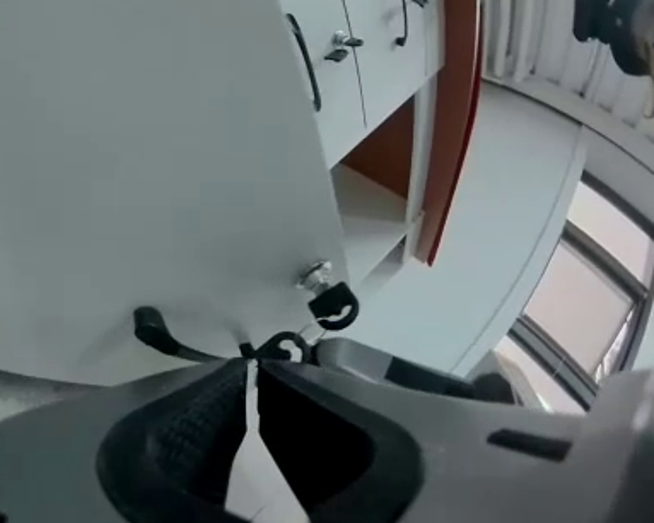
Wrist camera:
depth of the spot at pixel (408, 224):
879 mm
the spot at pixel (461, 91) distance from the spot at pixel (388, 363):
571 mm
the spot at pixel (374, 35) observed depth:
273 mm
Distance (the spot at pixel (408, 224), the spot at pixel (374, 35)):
658 mm
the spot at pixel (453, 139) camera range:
585 mm
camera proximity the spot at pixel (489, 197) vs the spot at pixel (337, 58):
the spot at pixel (337, 58)
